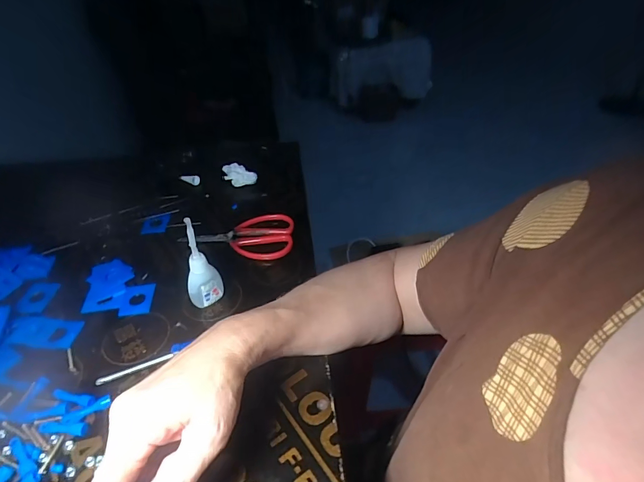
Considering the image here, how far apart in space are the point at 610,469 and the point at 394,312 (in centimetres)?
21.6

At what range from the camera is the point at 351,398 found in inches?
37.87

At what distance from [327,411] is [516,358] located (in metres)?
0.161

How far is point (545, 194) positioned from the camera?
10.33 inches

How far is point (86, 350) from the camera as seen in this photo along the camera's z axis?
368 mm

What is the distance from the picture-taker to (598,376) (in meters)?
0.180

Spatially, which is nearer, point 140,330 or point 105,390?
point 105,390

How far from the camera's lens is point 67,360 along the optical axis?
35.7cm

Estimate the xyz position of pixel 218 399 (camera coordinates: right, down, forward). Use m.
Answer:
(-0.067, 0.103, 0.244)

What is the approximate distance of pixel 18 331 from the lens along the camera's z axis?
39.0 centimetres

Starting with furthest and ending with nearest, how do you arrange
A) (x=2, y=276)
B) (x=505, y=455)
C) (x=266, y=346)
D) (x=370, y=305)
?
1. (x=2, y=276)
2. (x=370, y=305)
3. (x=266, y=346)
4. (x=505, y=455)

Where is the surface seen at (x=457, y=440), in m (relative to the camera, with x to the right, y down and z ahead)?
(0.087, 0.129, 0.243)

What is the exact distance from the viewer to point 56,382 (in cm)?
34.0

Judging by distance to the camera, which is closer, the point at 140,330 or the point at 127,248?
the point at 140,330

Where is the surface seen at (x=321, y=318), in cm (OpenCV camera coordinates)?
(0.0, 6.7, 32.7)

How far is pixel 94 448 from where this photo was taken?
0.297 meters

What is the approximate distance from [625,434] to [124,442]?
0.256 metres

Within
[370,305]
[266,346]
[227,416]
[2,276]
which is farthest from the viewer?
[2,276]

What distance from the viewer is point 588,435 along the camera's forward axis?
0.564 feet

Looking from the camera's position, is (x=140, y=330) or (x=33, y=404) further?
(x=140, y=330)

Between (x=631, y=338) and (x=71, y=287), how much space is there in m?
0.506

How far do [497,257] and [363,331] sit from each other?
13.7cm

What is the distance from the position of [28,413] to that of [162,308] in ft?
0.446
